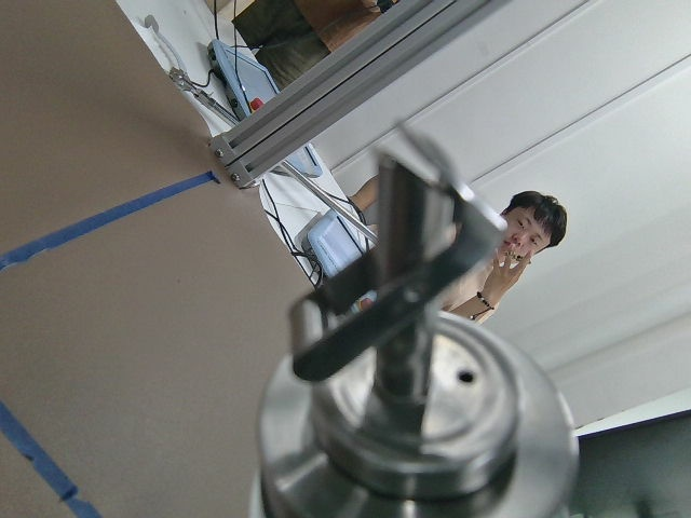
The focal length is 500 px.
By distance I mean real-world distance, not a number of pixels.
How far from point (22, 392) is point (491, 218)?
273 millimetres

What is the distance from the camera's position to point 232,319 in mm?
470

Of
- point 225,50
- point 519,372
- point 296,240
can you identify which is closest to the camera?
point 519,372

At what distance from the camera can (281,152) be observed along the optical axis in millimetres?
566

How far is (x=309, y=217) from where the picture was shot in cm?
102.9

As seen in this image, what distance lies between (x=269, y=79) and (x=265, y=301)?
772 millimetres

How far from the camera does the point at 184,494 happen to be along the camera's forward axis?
1.087ft

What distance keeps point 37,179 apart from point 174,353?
0.16m

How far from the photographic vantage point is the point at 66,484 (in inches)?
10.67

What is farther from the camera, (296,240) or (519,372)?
(296,240)

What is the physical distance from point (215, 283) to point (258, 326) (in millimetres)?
63

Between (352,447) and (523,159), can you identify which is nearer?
(352,447)

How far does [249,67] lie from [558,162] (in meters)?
1.76

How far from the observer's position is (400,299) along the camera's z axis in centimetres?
13.5

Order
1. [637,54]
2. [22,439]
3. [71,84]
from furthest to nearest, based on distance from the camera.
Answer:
[637,54] → [71,84] → [22,439]

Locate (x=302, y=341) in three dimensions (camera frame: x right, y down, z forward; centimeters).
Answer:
(-1.3, 2.5, 14.9)

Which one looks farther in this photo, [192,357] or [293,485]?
[192,357]

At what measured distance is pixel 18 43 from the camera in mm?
408

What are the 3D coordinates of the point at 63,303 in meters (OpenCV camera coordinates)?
(-0.185, 0.030, 0.325)

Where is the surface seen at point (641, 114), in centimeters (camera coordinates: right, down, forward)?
(132.0, -63.8, 222.8)

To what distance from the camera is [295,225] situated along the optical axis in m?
0.95

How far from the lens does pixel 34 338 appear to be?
0.30 metres

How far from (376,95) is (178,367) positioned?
1.099 feet
